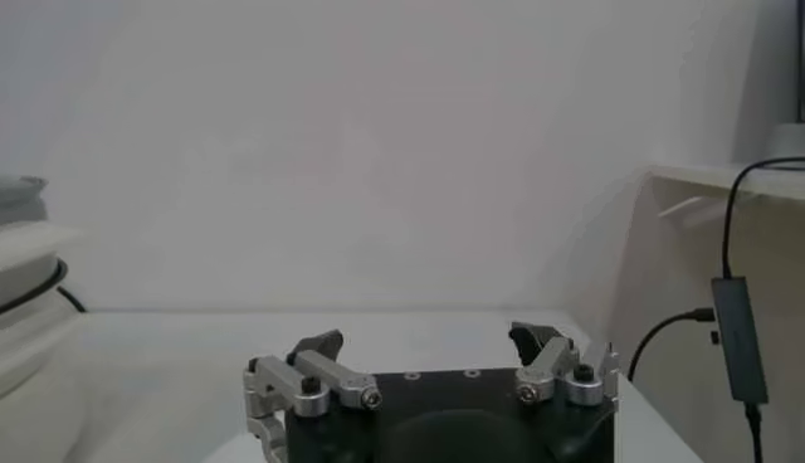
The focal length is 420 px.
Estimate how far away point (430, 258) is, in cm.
61.4
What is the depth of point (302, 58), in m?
0.534
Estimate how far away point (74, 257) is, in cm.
60.2
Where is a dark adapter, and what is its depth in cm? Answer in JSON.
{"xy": [731, 290], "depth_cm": 40.7}
